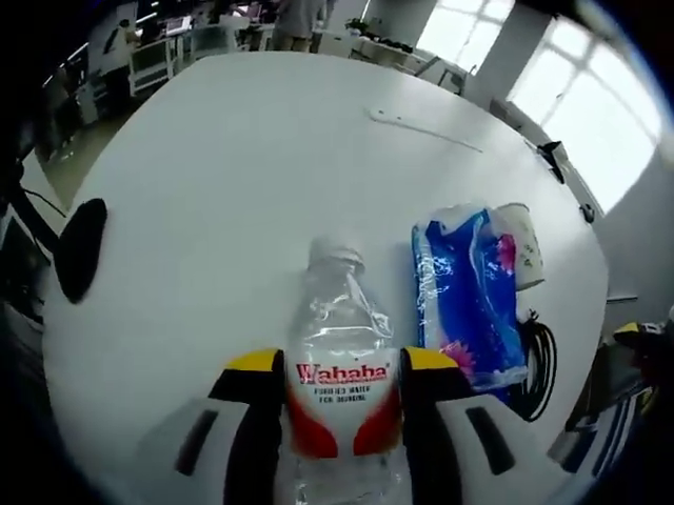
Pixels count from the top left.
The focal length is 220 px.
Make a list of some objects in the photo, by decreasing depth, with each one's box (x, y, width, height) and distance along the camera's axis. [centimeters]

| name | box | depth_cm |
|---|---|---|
| white paper cup | [496, 203, 48, 88] | 15.5 |
| blue tissue pack | [412, 205, 116, 186] | 14.6 |

